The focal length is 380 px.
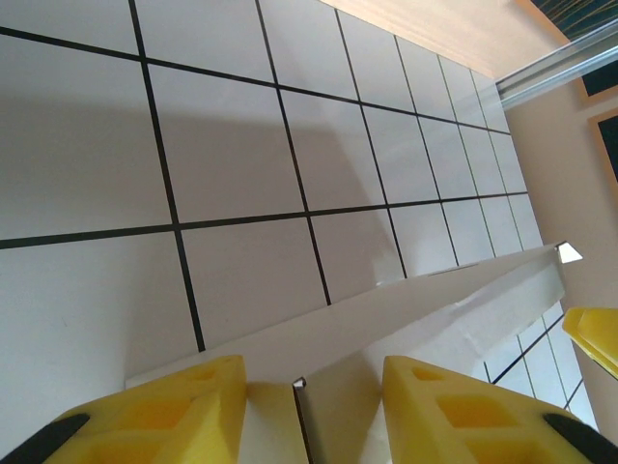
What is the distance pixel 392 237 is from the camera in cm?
34.1

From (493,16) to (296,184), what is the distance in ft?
1.175

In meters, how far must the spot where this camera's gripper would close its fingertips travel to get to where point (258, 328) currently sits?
0.141

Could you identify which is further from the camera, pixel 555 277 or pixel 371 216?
pixel 371 216

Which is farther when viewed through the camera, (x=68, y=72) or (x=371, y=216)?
(x=371, y=216)

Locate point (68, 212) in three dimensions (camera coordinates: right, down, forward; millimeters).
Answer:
(-111, -10, 176)

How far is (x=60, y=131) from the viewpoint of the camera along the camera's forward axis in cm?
18.2

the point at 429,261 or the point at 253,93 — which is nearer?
the point at 253,93

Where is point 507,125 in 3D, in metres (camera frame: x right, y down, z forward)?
(0.350, -0.190, 0.662)

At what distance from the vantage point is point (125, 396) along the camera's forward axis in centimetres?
6.9

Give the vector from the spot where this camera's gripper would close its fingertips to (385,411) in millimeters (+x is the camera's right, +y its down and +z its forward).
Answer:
(18, 9, -2)

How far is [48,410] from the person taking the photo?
155mm

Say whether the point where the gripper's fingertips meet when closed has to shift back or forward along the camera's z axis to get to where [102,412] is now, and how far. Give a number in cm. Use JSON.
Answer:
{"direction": "back", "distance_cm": 2.9}

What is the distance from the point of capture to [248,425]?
91mm

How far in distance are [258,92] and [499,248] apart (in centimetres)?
37.6

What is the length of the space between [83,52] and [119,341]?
14.9 cm

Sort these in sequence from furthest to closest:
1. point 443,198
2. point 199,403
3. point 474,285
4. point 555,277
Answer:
point 443,198 → point 555,277 → point 474,285 → point 199,403

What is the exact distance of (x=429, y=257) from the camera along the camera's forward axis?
14.67 inches

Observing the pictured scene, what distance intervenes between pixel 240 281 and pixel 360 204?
0.447ft

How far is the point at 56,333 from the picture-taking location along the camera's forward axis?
0.534 ft

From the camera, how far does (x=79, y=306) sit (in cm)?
17.1

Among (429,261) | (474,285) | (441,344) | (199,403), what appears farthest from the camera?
(429,261)

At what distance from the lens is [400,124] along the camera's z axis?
0.395 metres

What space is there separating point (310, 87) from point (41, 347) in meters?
0.255

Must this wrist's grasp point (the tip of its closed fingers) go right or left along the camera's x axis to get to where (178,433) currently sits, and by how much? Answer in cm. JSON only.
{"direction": "left", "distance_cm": 2.1}

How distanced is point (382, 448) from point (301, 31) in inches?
12.69

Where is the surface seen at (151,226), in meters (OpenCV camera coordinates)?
(-0.082, -0.004, 0.201)
